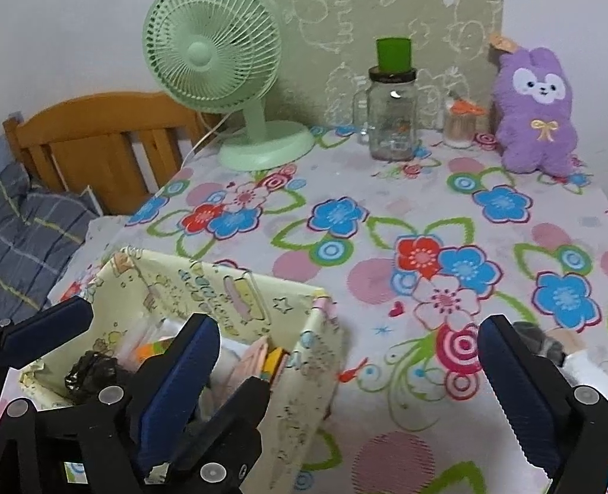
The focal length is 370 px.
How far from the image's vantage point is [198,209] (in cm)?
51.5

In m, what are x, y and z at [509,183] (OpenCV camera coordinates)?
(0.290, -0.087, 0.455)

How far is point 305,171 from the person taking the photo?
55.2 cm

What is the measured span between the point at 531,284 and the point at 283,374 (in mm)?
273

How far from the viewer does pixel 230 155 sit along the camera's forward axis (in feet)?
1.976

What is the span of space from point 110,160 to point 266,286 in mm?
858

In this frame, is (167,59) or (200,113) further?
(200,113)

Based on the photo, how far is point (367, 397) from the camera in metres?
0.269

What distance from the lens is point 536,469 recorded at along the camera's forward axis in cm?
18.8

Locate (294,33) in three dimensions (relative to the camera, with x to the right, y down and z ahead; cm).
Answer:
(-2.6, -38.4, 58.3)

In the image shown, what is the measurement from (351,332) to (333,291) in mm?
52

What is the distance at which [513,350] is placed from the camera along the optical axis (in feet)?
0.284

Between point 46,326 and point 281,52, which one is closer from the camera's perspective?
point 46,326

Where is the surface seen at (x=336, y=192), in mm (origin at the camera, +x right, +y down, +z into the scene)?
(45, -75, 497)

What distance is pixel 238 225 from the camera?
470 millimetres

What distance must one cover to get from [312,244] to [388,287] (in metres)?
0.108

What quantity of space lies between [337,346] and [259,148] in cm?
42.3

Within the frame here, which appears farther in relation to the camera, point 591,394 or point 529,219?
point 529,219

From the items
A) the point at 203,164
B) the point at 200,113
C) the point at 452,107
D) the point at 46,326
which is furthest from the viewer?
the point at 200,113

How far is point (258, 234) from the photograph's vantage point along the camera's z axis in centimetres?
45.1

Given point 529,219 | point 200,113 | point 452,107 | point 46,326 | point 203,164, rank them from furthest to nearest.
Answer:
point 200,113 → point 203,164 → point 452,107 → point 529,219 → point 46,326

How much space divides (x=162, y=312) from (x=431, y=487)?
27.8cm

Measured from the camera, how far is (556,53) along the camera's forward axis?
449 mm
